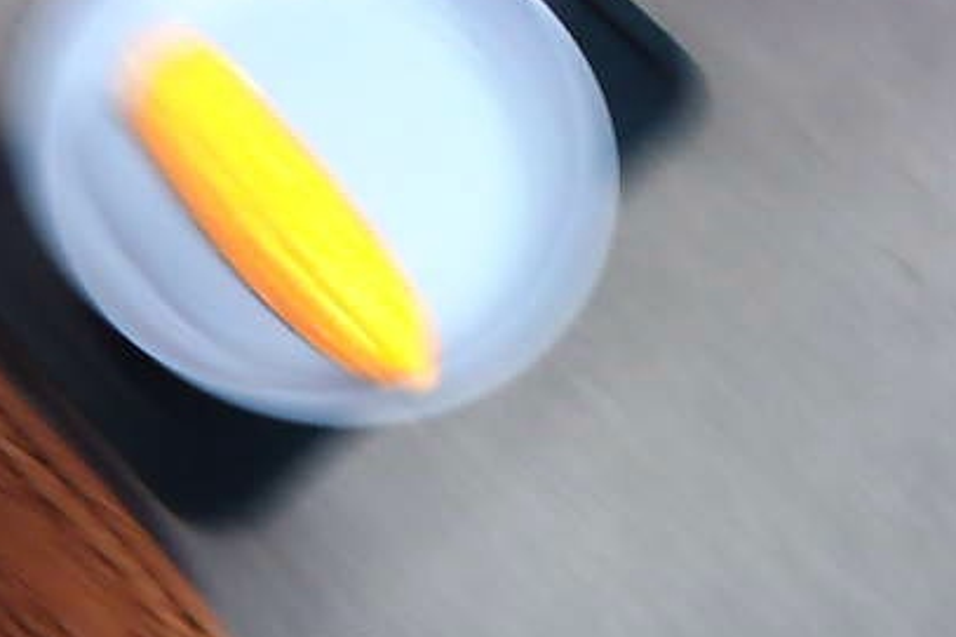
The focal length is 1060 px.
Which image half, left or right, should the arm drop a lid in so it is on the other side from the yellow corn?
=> right
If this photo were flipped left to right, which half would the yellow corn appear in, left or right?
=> right
